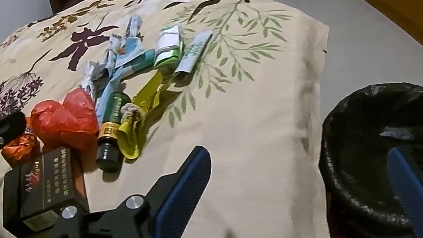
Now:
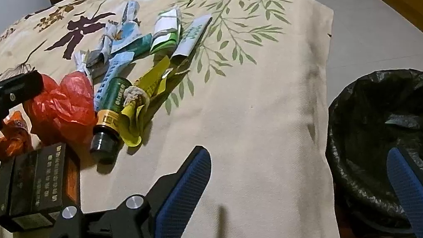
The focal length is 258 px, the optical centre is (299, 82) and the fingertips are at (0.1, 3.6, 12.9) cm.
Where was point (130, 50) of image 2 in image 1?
[134, 65]
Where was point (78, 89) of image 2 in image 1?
[81, 103]
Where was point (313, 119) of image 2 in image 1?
[307, 133]
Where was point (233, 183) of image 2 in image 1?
[230, 190]
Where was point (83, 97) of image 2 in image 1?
[86, 110]
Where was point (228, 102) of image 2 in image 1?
[227, 116]
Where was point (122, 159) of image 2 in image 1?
[127, 168]
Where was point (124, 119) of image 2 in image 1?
[122, 134]
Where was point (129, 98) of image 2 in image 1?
[126, 115]
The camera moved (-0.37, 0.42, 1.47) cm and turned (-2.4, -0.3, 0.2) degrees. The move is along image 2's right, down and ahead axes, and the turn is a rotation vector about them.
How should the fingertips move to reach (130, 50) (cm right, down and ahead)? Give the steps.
In image 1: (134, 65)
Lens distortion: too large to triangulate
Depth by eye: about 22.3 cm
Right of the camera: about -17.5 cm
Down from the camera: about -3.3 cm
From the fingertips = (right, down, depth) - fingertips = (-17.5, -3.3, 22.3) - (0.1, 3.6, 12.9) = (-17.6, -6.9, 9.4) cm
Would closing now pinch that exact spot? no
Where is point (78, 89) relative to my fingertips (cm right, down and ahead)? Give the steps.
In image 1: (81, 103)
Lens distortion: too large to triangulate
Depth by eye: about 13.8 cm
Right of the camera: about -16.4 cm
Down from the camera: about 0.6 cm
From the fingertips = (right, down, depth) - fingertips = (-16.4, 0.6, 13.8) - (0.1, 3.6, 12.9) = (-16.5, -3.0, 0.9) cm
Would closing now pinch that exact spot? no
